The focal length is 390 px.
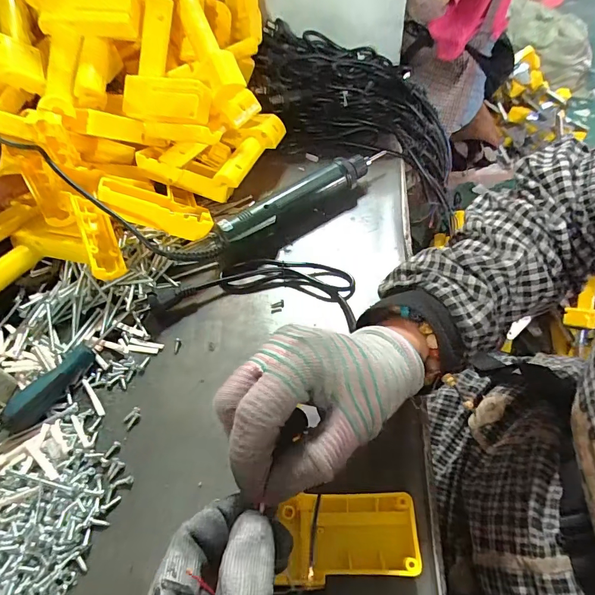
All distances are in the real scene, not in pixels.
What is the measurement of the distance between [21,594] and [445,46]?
1.357 meters

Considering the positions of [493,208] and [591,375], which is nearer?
[591,375]

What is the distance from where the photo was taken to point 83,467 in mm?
295

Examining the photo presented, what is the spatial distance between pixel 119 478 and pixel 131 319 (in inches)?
5.94

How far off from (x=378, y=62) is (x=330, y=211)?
0.325 metres

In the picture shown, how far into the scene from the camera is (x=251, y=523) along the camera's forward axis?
0.172 m

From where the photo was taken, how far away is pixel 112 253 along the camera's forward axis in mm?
396

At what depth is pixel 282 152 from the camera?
0.580 m

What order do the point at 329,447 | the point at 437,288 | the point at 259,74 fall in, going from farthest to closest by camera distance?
the point at 259,74
the point at 437,288
the point at 329,447

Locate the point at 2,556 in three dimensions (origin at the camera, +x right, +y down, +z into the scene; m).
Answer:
(-0.196, 0.172, 0.258)

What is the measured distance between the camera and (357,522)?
0.249 metres

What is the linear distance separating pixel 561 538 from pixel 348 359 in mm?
223

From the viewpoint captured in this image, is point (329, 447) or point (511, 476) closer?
point (329, 447)

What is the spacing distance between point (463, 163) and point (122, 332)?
123.2 centimetres

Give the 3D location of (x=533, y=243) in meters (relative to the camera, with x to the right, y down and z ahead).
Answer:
(0.180, -0.041, 0.295)

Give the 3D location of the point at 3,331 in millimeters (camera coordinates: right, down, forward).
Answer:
(-298, 35, 392)

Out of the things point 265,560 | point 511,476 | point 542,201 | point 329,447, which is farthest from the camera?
point 511,476

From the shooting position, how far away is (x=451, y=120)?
1197 millimetres

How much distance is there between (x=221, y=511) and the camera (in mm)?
189

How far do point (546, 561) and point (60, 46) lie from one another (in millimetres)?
702

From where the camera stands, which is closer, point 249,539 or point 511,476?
point 249,539

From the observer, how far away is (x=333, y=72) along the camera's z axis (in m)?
0.594

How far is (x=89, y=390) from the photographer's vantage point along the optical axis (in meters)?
0.341
